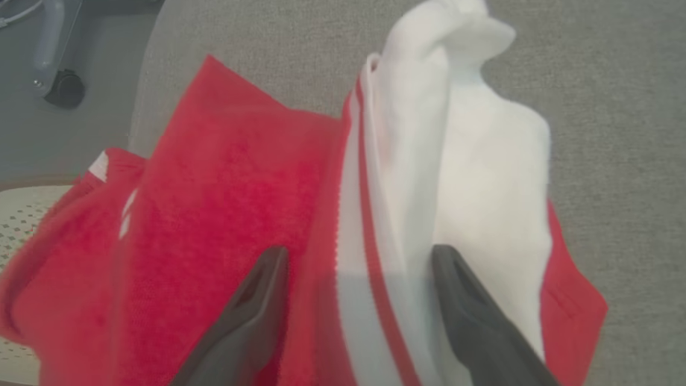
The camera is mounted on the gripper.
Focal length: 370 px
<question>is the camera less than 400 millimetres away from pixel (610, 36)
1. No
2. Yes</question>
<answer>2</answer>
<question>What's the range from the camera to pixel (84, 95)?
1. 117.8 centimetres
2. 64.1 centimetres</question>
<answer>2</answer>
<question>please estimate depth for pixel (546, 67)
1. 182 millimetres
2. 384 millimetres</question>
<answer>1</answer>
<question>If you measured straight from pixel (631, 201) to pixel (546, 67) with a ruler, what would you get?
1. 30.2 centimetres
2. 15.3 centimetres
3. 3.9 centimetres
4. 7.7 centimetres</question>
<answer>4</answer>
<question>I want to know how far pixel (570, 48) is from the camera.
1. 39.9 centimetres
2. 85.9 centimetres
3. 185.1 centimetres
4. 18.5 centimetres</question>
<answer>4</answer>
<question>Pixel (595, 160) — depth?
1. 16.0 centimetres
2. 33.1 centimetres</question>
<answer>1</answer>
